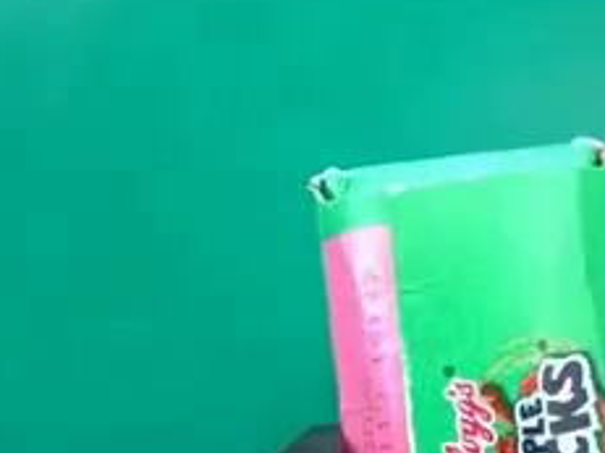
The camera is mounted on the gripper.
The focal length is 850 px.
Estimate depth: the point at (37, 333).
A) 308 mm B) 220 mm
A
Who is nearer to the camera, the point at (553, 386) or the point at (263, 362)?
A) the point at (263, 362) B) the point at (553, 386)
B
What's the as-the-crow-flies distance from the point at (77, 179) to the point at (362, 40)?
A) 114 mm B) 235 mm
A
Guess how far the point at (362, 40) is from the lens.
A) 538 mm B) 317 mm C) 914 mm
B
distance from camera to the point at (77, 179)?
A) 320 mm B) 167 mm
A
